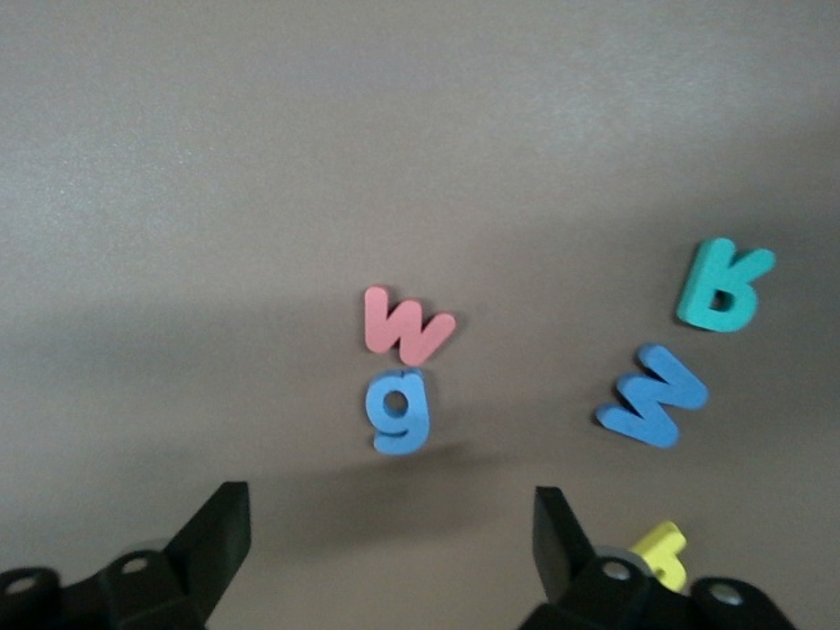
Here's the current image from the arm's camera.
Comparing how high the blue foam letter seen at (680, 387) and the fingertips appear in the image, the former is higher.
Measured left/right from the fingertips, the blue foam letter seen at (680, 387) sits 11 cm to the right.
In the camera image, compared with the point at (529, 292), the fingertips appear lower.
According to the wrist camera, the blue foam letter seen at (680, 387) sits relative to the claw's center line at 3 cm up.
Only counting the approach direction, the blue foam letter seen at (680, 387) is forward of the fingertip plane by 4 cm.
